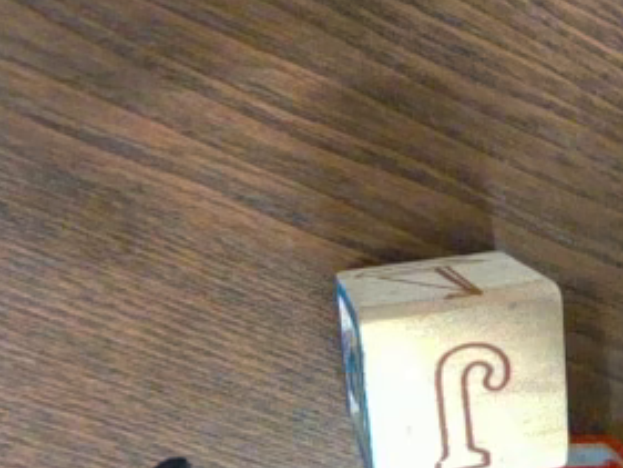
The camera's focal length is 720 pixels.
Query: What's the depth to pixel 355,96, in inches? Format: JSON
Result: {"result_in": 5.2}
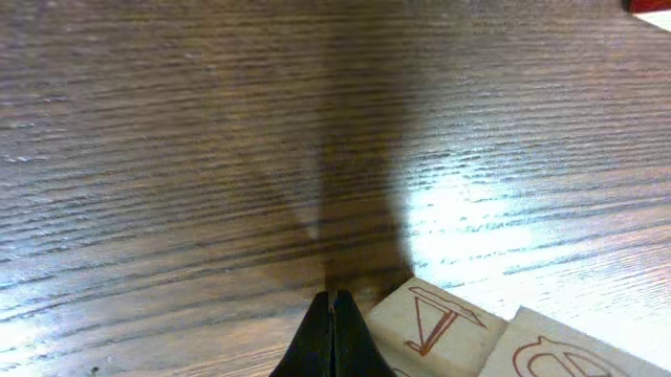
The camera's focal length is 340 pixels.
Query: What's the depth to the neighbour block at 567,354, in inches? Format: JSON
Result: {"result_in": 3.2}
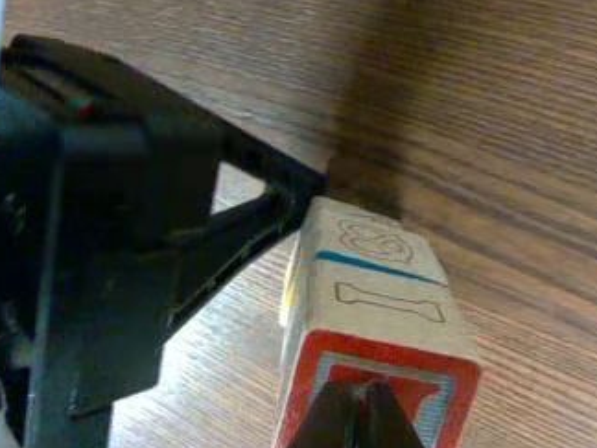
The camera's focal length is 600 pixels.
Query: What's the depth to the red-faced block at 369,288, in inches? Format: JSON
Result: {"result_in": 4.8}
